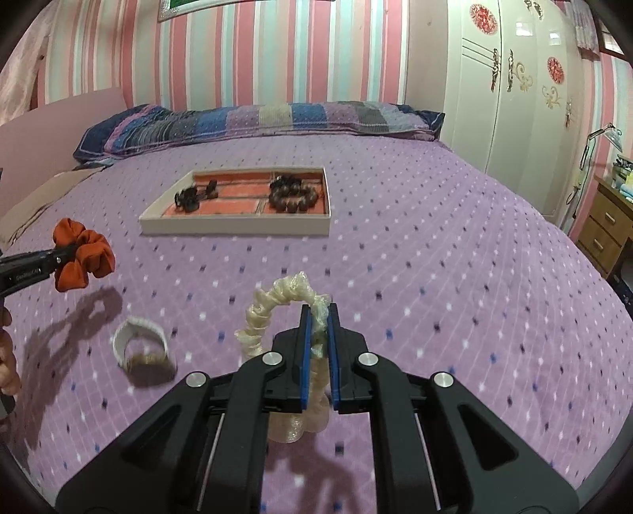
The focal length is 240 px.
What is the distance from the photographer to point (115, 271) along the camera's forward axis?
27.7 cm

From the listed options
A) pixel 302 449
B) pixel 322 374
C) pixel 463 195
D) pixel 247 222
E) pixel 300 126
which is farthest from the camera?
pixel 300 126

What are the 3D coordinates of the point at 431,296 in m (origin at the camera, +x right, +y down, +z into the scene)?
(0.134, 0.051, 0.258)

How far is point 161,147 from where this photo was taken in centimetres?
100.8

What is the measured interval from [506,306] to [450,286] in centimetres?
8.6

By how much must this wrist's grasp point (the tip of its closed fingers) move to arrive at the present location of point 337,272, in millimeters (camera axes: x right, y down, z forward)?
(25, -12, 170)

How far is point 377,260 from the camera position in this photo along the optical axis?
316 millimetres

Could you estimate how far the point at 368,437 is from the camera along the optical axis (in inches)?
5.49

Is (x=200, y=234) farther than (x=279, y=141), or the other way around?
(x=279, y=141)

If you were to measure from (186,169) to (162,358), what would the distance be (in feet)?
2.202

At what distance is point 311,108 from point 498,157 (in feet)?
3.995

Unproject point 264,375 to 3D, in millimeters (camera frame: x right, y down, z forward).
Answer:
(-16, 37, 66)

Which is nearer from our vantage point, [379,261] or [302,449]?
[302,449]

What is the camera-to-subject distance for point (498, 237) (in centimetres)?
37.2

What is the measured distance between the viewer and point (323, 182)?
0.526 m

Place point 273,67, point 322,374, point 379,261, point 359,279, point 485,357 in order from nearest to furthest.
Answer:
point 322,374
point 485,357
point 359,279
point 379,261
point 273,67

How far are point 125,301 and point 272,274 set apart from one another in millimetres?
199

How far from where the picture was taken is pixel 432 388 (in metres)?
0.057

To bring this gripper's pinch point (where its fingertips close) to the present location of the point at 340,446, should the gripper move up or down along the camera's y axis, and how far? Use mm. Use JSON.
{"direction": "down", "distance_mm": 104}

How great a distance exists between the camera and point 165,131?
3.313 ft

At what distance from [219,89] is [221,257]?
173.3 centimetres

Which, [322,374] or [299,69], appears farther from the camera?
[299,69]

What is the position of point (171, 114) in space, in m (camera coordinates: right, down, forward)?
(-1.006, -0.957, 1.289)

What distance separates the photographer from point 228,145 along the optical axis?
91.5 cm

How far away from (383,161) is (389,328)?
63.1cm

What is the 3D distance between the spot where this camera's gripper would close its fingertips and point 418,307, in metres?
0.160

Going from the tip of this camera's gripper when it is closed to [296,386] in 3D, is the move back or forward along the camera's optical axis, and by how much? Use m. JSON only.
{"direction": "back", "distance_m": 0.064}
